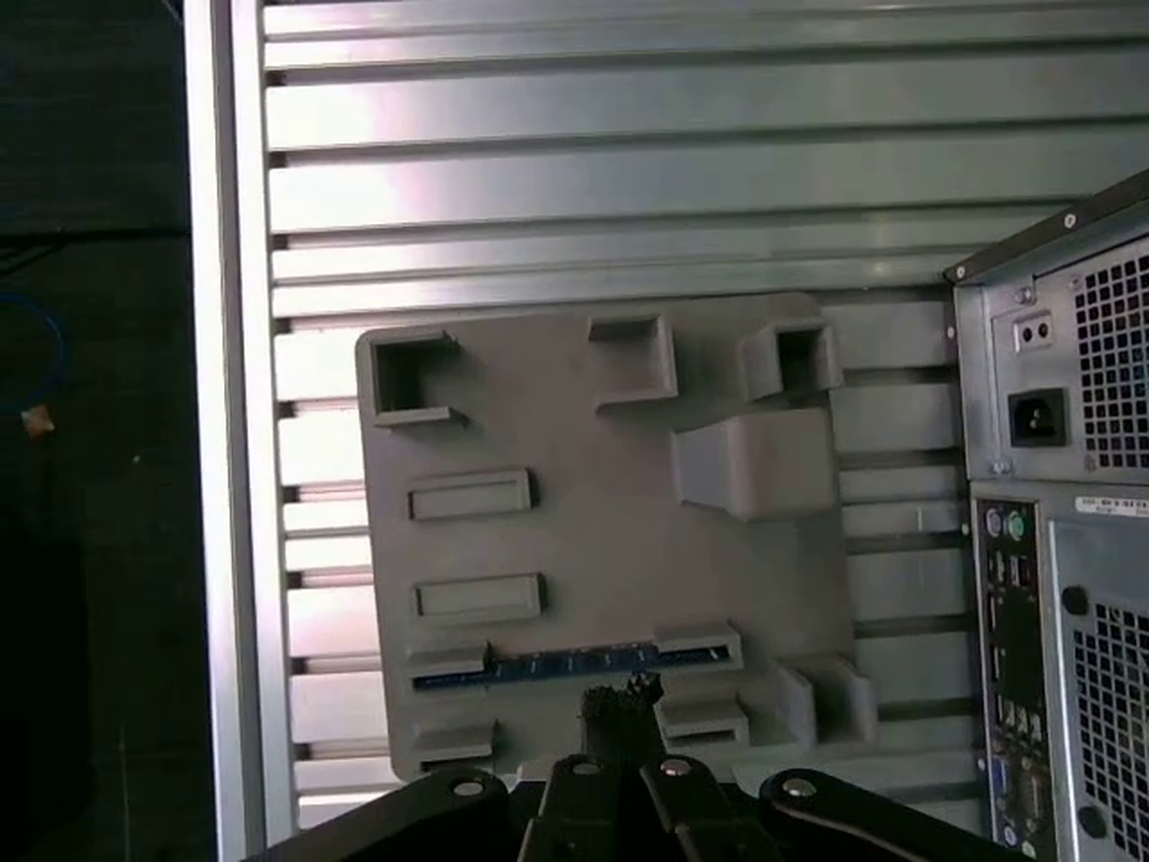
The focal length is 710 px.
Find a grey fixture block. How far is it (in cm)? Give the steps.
Position in the image: (756, 466)
Opposite edges: (749, 415), (759, 518)
Size in pixels = √((759 − 749)² + (518 − 415)²) = 103 px
Actual size ≈ 2.8 cm
Distance from the camera = focal length × actual size ÷ size in pixels = 710 × 2.8 ÷ 103 = 19.3 cm
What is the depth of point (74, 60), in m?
1.179
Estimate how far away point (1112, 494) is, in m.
0.242
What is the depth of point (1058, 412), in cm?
28.5
